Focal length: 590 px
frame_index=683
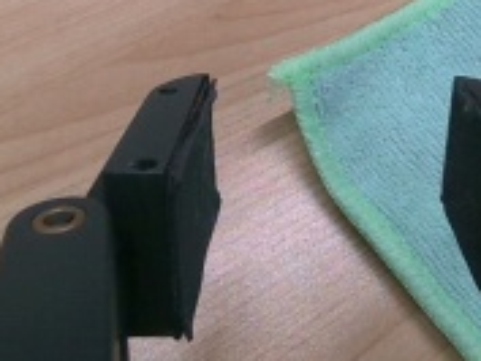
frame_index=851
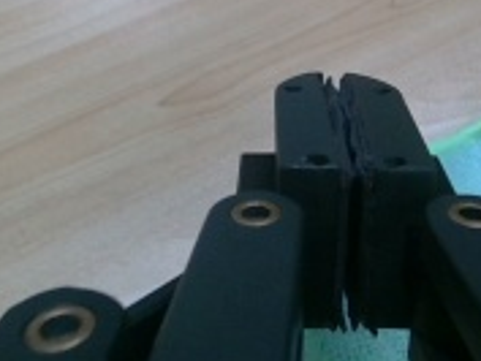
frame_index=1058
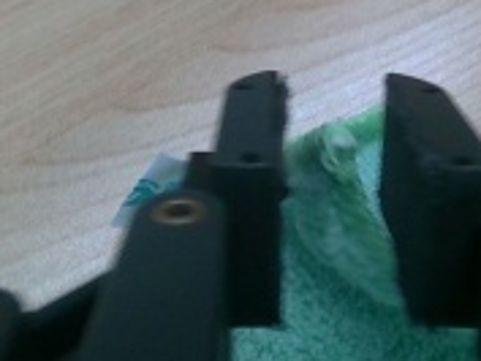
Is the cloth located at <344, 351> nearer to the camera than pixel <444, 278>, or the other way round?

pixel <444, 278>

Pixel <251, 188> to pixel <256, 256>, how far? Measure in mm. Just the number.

9

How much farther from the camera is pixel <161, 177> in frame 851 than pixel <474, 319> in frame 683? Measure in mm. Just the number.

92

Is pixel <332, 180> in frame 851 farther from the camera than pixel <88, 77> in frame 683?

No

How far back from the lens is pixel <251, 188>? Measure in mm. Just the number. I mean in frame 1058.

76

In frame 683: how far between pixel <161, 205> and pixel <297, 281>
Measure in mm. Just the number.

76

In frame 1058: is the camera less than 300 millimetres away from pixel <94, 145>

Yes

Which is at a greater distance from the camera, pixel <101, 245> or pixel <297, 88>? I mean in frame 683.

pixel <297, 88>

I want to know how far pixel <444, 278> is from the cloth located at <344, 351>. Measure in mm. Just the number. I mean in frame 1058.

41

